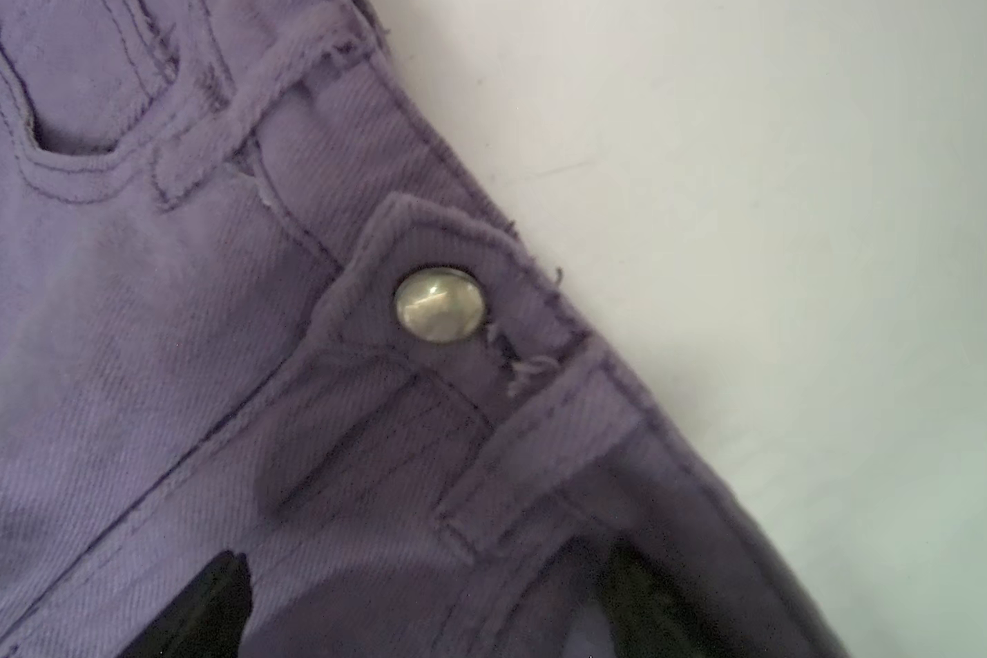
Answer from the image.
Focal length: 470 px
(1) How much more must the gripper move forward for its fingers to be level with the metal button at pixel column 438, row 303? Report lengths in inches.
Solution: 0.7in
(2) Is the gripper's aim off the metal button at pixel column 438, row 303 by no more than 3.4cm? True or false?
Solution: false
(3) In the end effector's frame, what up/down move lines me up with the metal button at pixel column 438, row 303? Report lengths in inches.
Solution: 1.9in up
